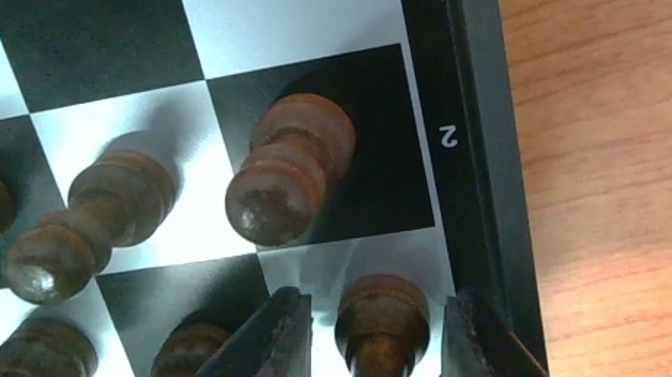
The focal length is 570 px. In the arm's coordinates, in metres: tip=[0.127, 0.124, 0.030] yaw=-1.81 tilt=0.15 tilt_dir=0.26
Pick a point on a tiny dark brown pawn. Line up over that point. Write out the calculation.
Tiny dark brown pawn: pixel (192, 344)
Where the gripper would land: (382, 323)
Error right in the image: about -0.034 m
Error up in the image: about -0.006 m
Image right, in the arm's axes = (cos(yaw), sin(yaw)) = (cos(-1.81), sin(-1.81)) = (-0.237, -0.972)
Image up, in the arm's axes = (-sin(yaw), cos(yaw)) = (0.972, -0.237)
Move = error right * image right + error up * image up = -0.034 * (-0.237, -0.972) + (-0.006) * (0.972, -0.237) = (0.002, 0.034) m
Goal = tip + move = (0.127, 0.124) + (0.002, 0.034) = (0.129, 0.158) m
Distance to move = sqrt(0.002^2 + 0.034^2) = 0.034 m
Already lined up (within 0.02 m)? 0.034 >= 0.02, so no
